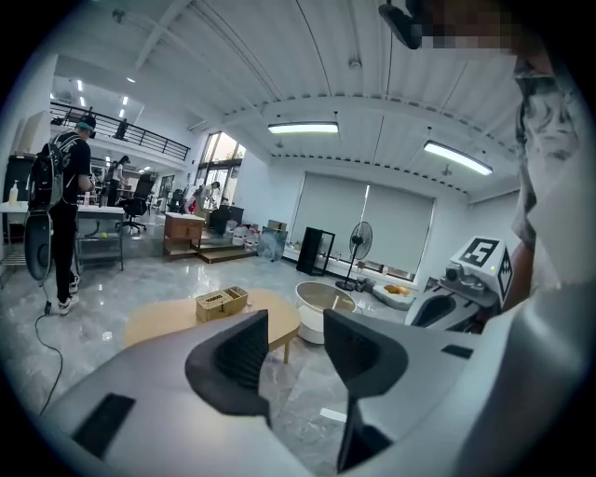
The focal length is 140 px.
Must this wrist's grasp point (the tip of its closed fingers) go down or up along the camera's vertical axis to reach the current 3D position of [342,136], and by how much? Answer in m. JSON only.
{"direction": "up", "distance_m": 2.129}

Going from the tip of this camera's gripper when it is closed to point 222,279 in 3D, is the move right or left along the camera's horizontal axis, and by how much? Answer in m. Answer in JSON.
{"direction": "left", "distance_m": 1.200}

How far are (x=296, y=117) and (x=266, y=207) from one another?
2.692 metres

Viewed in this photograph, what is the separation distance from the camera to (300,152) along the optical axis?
346.1cm

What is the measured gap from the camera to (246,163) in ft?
14.895

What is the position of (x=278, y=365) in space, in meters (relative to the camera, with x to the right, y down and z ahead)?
(-0.155, 0.989, 0.892)

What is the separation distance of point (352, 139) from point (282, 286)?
311.9cm

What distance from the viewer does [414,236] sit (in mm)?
3064

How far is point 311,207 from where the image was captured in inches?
154.90

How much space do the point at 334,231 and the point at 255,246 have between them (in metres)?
2.197

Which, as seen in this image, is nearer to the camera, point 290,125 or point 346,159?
point 290,125

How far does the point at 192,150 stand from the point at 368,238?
373.44 inches

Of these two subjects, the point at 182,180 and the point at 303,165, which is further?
the point at 182,180

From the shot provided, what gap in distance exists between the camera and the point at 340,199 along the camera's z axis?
3.670m

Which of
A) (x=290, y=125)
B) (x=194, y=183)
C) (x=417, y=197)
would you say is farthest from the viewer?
(x=194, y=183)

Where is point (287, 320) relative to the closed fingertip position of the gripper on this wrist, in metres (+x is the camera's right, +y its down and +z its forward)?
(-0.080, 0.461, 0.732)

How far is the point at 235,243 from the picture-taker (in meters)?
3.437

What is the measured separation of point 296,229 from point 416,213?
3.361 meters

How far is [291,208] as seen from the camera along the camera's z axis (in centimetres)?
403.9

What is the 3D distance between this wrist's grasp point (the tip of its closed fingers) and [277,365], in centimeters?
123.0

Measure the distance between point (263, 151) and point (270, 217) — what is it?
1.988 meters

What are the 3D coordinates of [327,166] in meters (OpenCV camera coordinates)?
(0.775, -2.011, 3.476)

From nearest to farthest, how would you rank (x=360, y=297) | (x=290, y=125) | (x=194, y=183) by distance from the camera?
(x=290, y=125), (x=360, y=297), (x=194, y=183)

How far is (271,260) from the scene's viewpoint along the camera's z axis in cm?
362.3

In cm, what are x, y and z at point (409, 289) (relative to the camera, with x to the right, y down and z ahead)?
(289.5, 126.4, 301.3)

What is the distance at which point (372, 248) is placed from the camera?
3.443 meters

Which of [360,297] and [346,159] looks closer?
[360,297]
